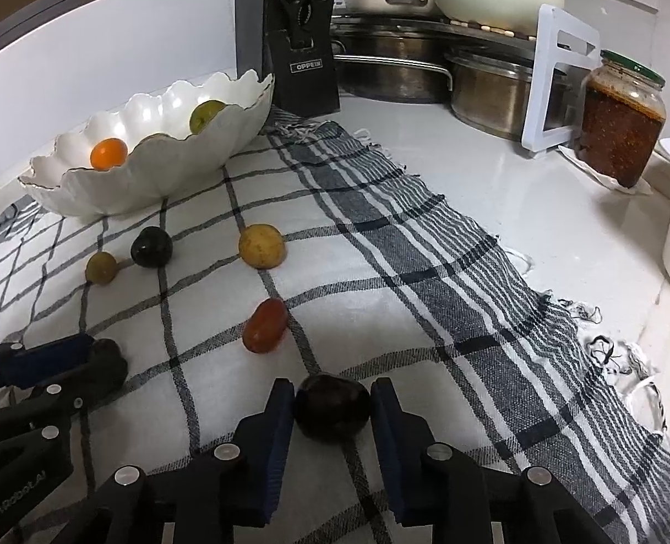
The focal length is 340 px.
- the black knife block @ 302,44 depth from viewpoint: 33.6 cm.
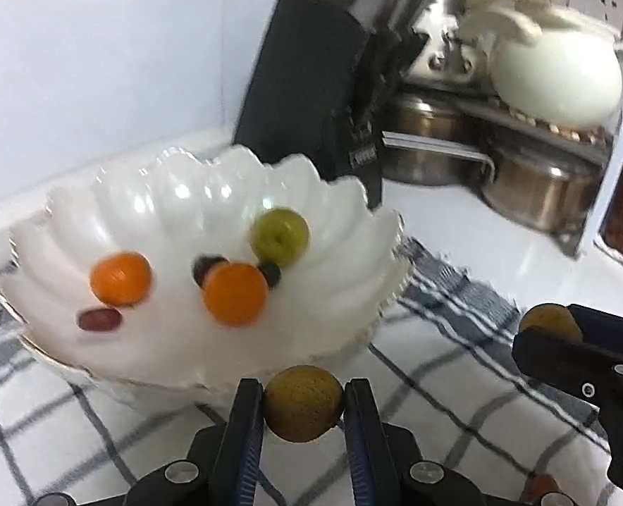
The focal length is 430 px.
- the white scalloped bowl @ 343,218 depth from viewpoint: 36.0 cm.
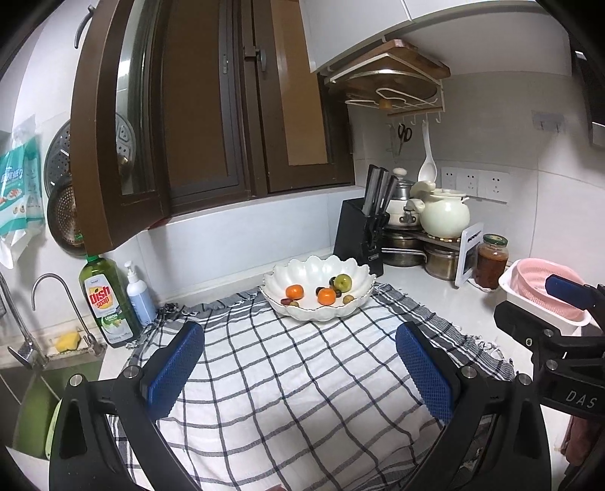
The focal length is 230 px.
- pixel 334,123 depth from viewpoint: 75.6 cm.
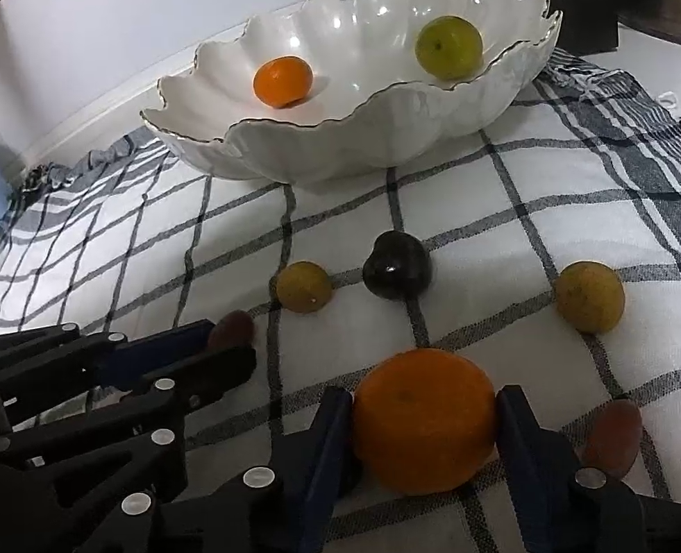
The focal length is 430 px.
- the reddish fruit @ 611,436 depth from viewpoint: 10.4 cm.
